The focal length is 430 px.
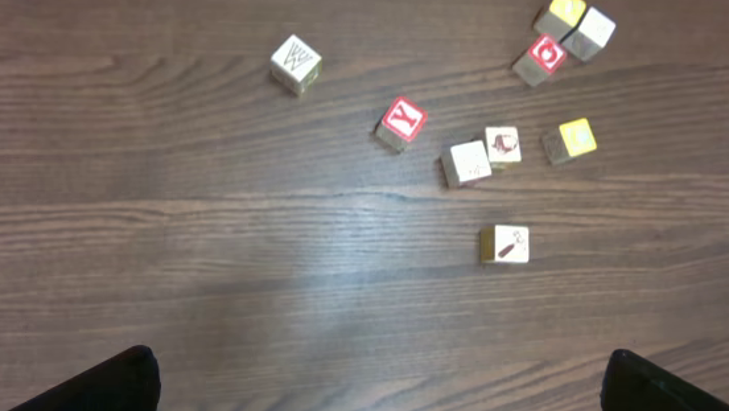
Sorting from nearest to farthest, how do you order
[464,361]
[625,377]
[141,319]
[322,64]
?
1. [625,377]
2. [141,319]
3. [464,361]
4. [322,64]

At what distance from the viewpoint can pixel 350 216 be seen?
1.204ft

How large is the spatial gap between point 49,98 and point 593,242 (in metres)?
0.484

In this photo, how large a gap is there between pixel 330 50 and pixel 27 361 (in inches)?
13.41

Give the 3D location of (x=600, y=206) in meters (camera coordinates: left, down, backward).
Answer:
(-0.227, 0.001, -0.404)

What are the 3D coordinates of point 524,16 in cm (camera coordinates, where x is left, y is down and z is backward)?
(-16.0, -18.8, -42.6)

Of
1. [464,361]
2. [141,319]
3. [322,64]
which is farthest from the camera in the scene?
[322,64]

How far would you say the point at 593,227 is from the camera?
39.9 cm

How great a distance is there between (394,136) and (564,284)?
0.207 metres

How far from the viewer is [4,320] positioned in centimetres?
31.6

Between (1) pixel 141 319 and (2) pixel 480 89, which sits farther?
(2) pixel 480 89

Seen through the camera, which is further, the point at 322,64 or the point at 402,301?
the point at 322,64

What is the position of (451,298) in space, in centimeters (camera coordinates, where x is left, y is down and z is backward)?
(-7.5, 8.0, -36.8)

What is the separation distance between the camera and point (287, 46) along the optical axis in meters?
0.351

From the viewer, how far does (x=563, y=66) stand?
42.3 cm

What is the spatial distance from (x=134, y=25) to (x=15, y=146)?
133mm

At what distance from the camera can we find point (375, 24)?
40.0 cm

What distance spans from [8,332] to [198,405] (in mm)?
146

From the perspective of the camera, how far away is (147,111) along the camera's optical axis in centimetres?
35.6

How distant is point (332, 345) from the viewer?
0.347 metres

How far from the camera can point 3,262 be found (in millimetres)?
322

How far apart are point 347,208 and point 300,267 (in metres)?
0.064

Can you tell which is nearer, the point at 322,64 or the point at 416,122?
the point at 416,122
